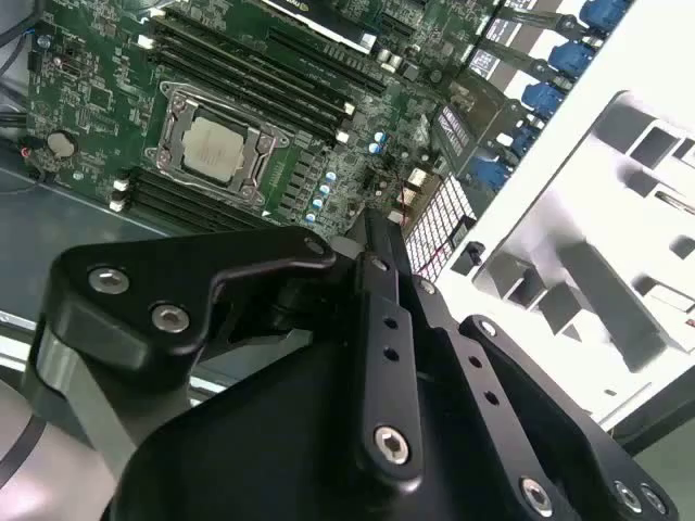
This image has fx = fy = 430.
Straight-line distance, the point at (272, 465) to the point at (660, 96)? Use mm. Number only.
396
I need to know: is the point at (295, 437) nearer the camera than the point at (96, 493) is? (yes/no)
Yes.
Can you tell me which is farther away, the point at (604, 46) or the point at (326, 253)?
point at (604, 46)
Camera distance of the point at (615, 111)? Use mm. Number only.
328
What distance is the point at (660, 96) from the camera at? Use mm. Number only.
326
